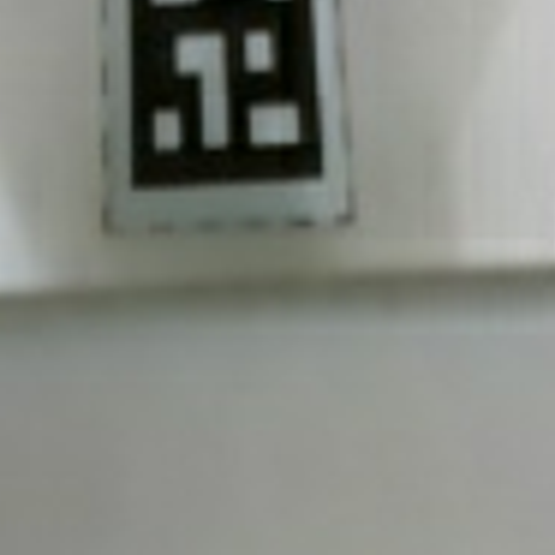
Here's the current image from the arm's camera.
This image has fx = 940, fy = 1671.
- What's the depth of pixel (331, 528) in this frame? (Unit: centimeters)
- 6.7 centimetres
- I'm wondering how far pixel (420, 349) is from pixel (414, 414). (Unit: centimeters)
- 0.3 centimetres
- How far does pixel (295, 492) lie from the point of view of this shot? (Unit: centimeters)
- 6.6 centimetres
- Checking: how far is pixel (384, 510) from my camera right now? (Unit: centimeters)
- 6.7 centimetres
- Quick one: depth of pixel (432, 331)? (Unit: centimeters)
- 6.6 centimetres
